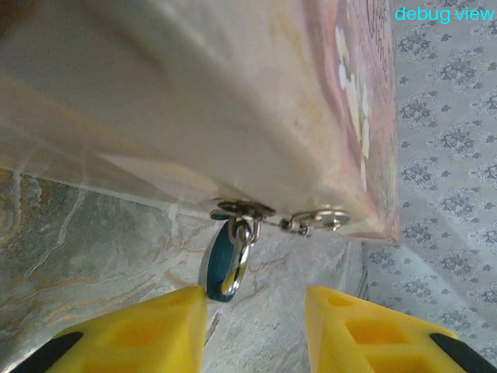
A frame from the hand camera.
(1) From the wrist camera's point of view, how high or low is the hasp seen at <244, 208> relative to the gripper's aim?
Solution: 1.4 inches up.
